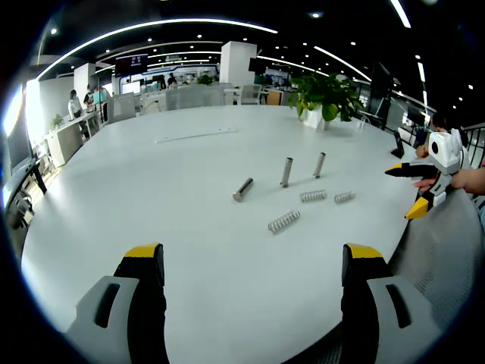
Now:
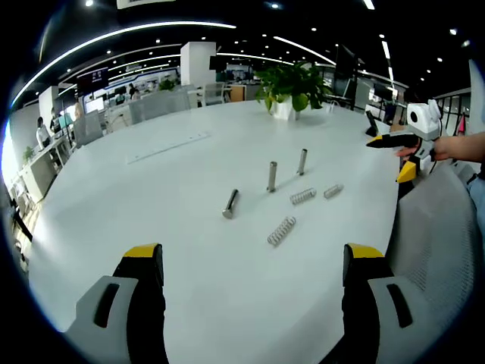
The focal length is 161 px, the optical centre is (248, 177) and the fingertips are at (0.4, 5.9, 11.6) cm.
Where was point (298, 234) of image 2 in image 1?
[300, 228]
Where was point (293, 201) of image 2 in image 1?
[303, 198]
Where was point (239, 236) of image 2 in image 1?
[243, 218]
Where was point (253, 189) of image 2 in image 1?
[267, 181]
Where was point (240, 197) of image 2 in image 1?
[253, 186]
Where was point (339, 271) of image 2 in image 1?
[338, 271]
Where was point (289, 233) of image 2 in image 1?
[291, 225]
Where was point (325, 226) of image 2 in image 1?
[328, 226]
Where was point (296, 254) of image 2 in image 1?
[293, 245]
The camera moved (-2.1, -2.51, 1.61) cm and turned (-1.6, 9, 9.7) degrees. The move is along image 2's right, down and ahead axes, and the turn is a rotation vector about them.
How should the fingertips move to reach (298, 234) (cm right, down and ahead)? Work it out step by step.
Same point in image 1: (300, 228)
Lens distortion: too large to triangulate
Depth by eye ≈ 21.4 cm
Right of the camera ≈ 7.1 cm
Down from the camera ≈ 8.3 cm
Offset = (right, down, depth) − fingertips = (7.1, 8.3, 21.4) − (0.4, 5.9, 11.6) = (6.7, 2.4, 9.8) cm
Is that point where the fingertips would close? no
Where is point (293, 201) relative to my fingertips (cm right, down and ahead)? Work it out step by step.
Same point in image 1: (303, 198)
Lens distortion: too large to triangulate
Depth by eye ≈ 26.5 cm
Right of the camera ≈ 7.6 cm
Down from the camera ≈ 4.1 cm
Offset = (right, down, depth) − fingertips = (7.6, 4.1, 26.5) − (0.4, 5.9, 11.6) = (7.2, -1.8, 14.9) cm
Is that point where the fingertips would close? no
